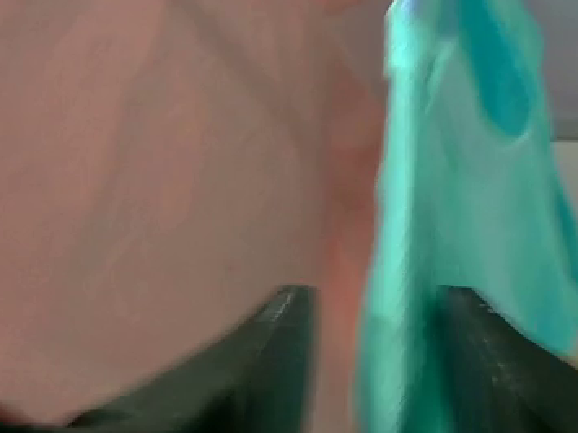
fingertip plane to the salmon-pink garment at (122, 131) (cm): 11.8
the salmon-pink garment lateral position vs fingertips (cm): 10.7 to the left
